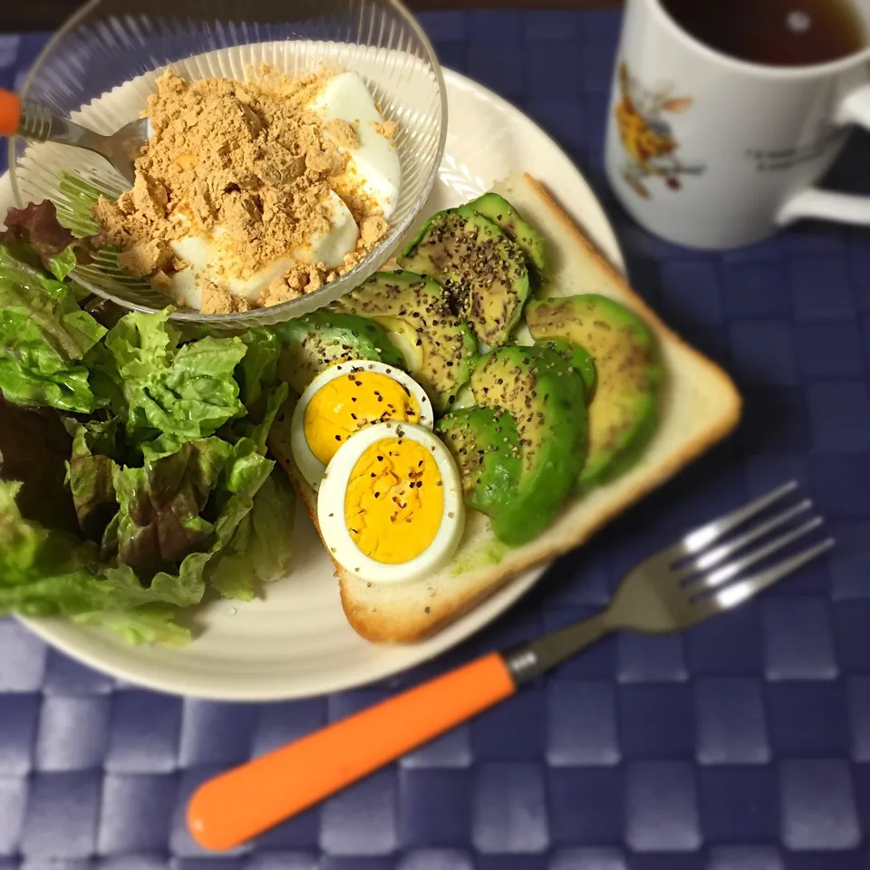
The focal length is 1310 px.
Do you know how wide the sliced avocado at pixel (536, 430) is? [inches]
1.3

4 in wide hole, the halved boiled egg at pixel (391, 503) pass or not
Yes.

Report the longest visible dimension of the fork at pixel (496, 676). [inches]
8.0

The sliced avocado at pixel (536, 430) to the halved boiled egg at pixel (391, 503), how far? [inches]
1.9

